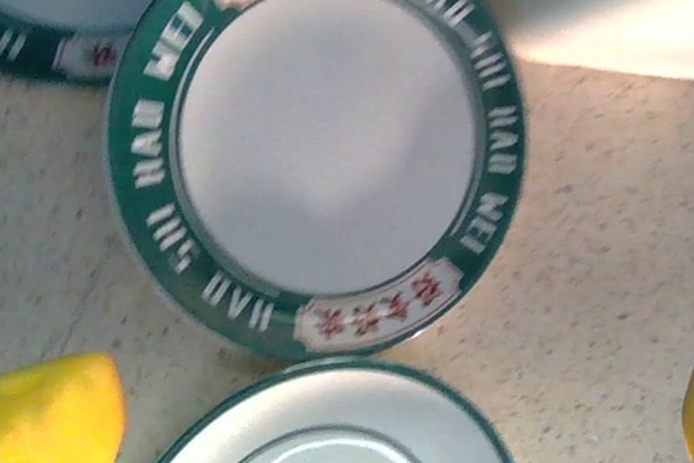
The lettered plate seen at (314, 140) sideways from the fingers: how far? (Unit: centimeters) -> That's 3.9 centimeters to the left.
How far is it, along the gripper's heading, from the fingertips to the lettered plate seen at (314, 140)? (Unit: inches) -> 7.4 inches more.
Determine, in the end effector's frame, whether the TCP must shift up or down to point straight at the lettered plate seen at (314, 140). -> It's down in the gripper's frame.
